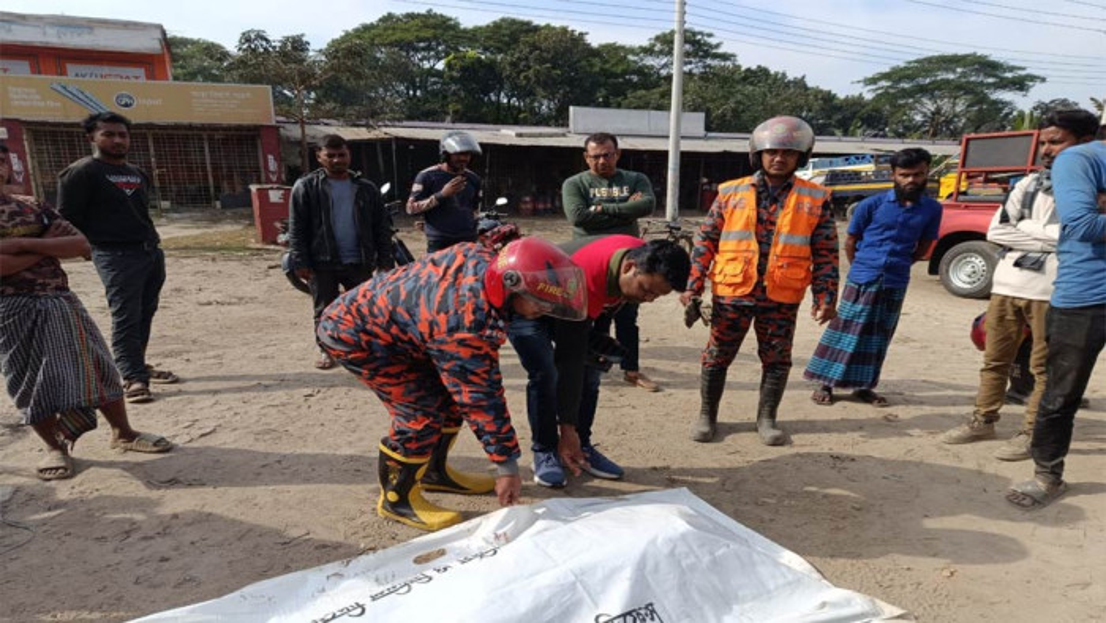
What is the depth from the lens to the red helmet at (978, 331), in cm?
436.7
